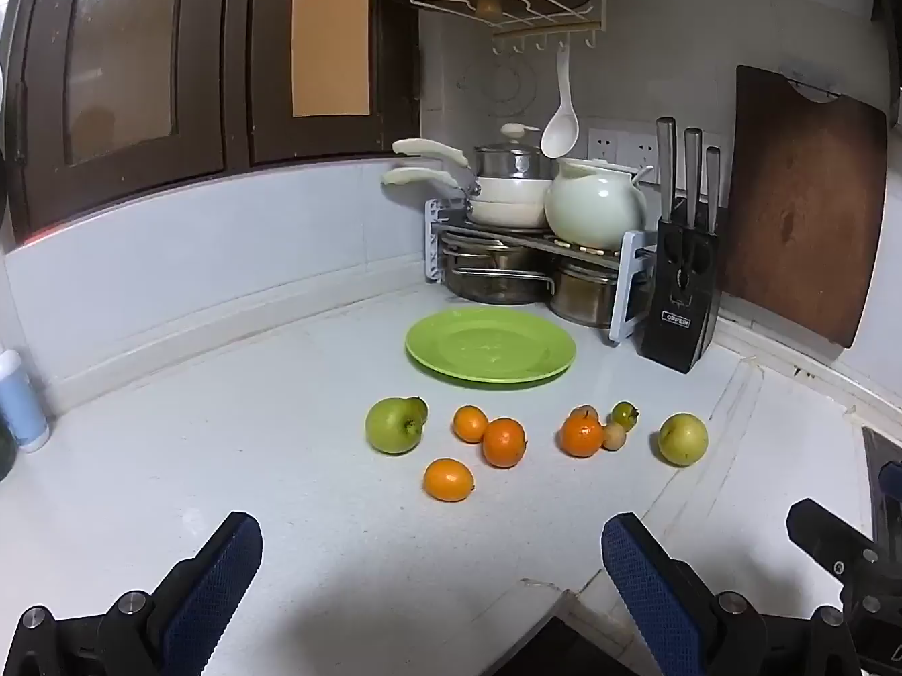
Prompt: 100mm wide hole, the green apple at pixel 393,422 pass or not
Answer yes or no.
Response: Yes

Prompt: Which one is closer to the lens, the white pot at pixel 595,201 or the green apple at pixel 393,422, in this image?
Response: The green apple

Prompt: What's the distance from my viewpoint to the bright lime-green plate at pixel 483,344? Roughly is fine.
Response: About 558mm

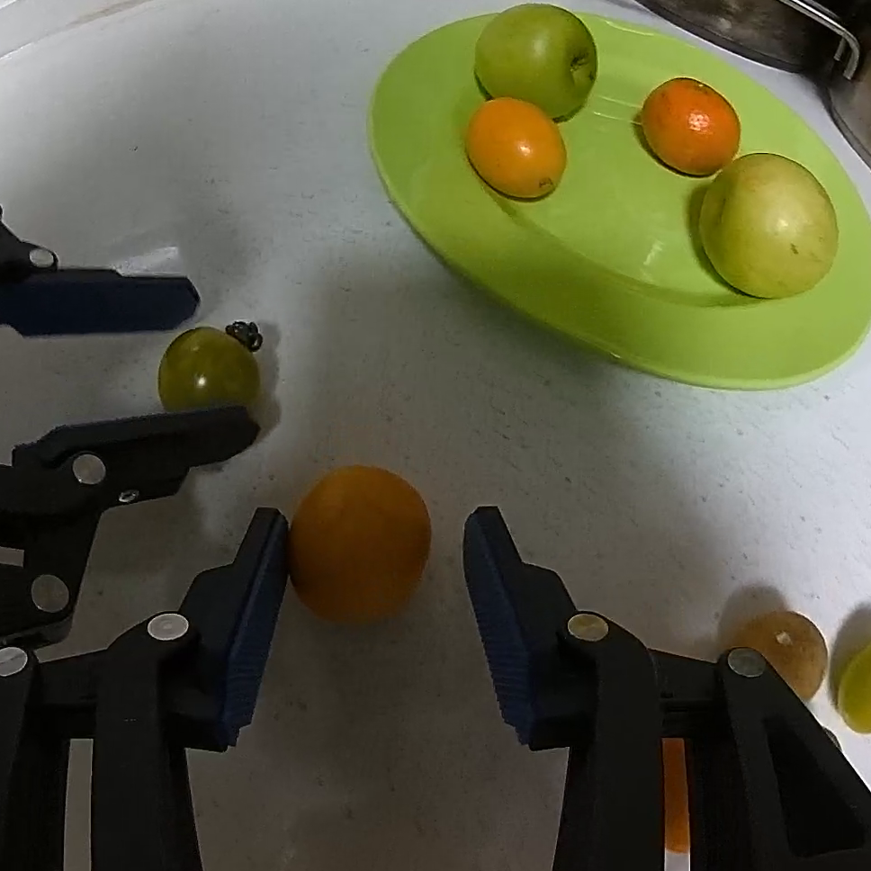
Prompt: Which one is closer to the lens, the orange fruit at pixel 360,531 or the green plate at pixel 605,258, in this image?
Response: The orange fruit

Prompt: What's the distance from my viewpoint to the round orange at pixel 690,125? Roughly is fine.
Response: About 172mm

